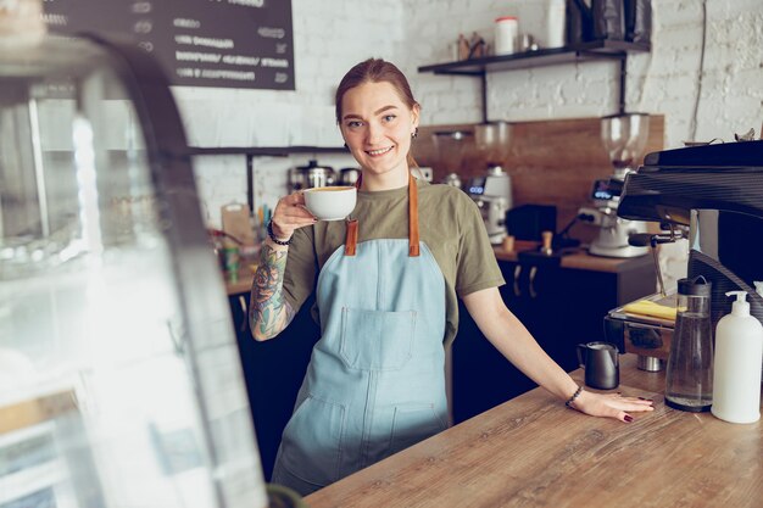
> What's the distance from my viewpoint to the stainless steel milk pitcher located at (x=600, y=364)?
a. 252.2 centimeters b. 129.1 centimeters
a
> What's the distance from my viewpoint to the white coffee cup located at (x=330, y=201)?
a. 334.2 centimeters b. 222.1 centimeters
b
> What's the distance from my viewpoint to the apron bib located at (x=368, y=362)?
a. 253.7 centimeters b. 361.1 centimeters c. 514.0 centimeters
a
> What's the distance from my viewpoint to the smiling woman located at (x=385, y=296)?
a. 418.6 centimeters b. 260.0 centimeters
b
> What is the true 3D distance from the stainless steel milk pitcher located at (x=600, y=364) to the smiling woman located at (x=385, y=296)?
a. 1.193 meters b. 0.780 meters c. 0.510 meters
c
